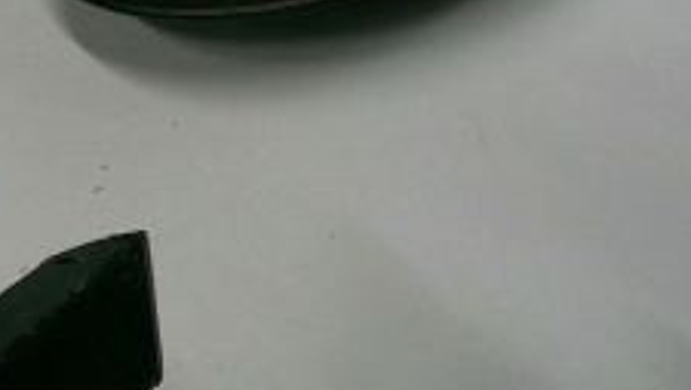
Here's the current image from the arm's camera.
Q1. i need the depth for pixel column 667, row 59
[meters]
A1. Approximately 0.155 meters.

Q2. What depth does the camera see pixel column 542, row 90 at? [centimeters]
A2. 16.0 centimeters or so.

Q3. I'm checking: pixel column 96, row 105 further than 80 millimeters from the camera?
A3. Yes.

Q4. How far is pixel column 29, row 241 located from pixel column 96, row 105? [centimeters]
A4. approx 4.5 centimeters

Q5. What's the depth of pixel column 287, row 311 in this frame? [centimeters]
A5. I'd say 14.4 centimeters.

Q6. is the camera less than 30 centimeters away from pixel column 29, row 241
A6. Yes.

